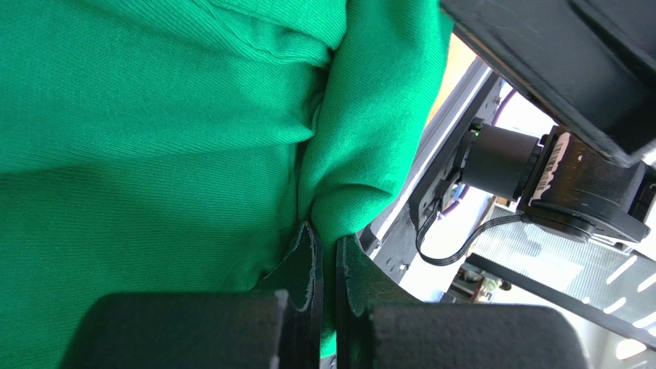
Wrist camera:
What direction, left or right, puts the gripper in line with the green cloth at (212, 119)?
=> left
